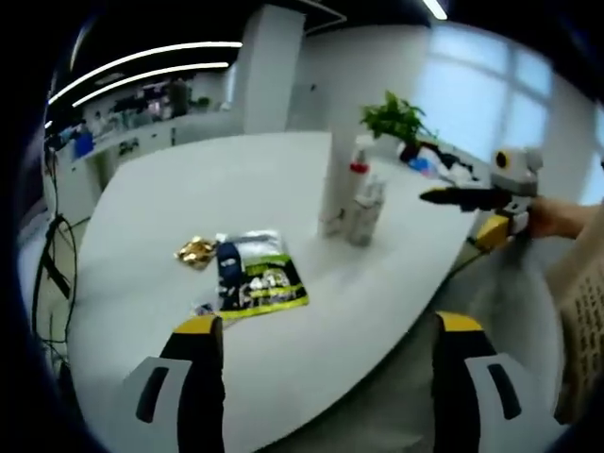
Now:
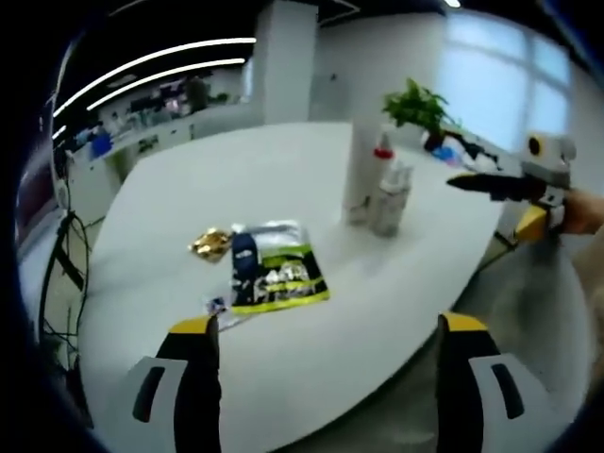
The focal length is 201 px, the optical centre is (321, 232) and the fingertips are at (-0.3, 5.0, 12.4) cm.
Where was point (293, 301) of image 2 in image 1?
[276, 306]
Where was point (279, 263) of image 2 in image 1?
[261, 271]
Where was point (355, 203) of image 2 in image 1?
[331, 216]
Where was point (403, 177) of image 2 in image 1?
[376, 192]
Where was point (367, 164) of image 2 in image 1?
[343, 179]
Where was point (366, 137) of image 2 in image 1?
[343, 153]
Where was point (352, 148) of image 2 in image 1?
[330, 164]
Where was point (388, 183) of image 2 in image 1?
[363, 196]
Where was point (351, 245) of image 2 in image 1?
[328, 257]
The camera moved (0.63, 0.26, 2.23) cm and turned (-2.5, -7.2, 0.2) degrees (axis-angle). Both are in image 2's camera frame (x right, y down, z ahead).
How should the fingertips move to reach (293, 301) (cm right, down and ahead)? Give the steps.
Same point in image 1: (276, 306)
Lens distortion: too large to triangulate
Depth by eye ≈ 22.0 cm
Right of the camera ≈ -3.1 cm
Down from the camera ≈ 8.0 cm
Offset = (right, down, depth) - fingertips = (-3.1, 8.0, 22.0) - (-0.3, 5.0, 12.4) = (-2.8, 3.0, 9.6) cm
Between the fingers? no
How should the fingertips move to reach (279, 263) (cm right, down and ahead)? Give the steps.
Same point in image 1: (261, 271)
Lens distortion: small
Without the rotation = (261, 271) rotated by (2.5, 7.2, -0.2) degrees = (288, 261)
Disparity in x = 288 - 279 = 9 px, too small to triangulate
Depth by eye ≈ 25.9 cm
Right of the camera ≈ -5.5 cm
Down from the camera ≈ 4.2 cm
Offset = (right, down, depth) - fingertips = (-5.5, 4.2, 25.9) - (-0.3, 5.0, 12.4) = (-5.2, -0.8, 13.5) cm
Between the fingers? no
